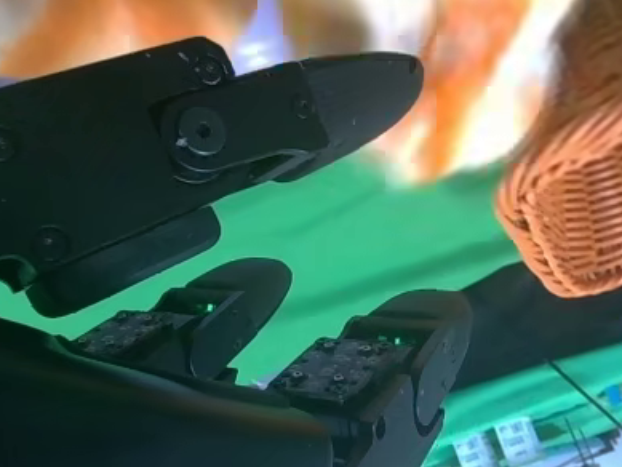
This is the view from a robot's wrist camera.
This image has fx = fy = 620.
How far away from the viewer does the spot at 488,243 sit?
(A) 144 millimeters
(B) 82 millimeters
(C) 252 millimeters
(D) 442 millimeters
(D)
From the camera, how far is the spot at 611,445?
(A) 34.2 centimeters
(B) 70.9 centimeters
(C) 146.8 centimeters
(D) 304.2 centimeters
(C)
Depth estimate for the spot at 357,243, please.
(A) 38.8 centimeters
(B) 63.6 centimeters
(A)
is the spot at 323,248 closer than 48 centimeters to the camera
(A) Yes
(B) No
(A)
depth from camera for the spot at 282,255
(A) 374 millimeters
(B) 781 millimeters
(A)
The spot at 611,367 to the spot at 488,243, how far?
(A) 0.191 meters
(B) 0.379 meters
(B)
